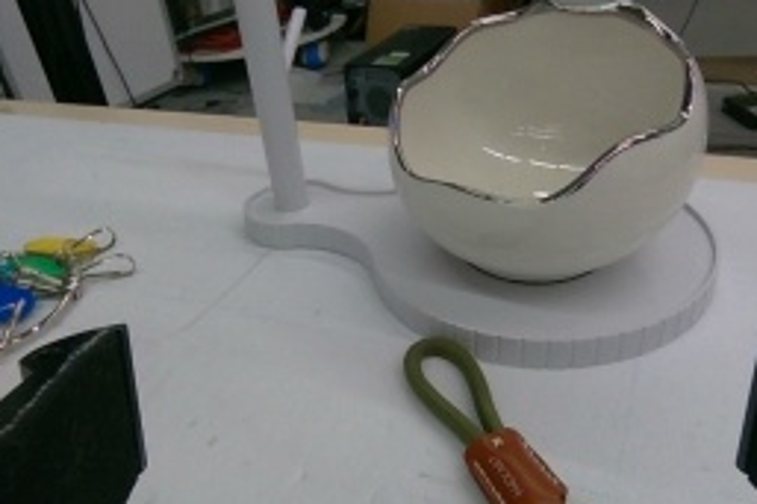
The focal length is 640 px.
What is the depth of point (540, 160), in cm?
32.6
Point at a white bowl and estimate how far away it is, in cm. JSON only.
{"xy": [546, 128], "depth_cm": 32.2}
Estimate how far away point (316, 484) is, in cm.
23.2
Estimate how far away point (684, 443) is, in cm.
23.2
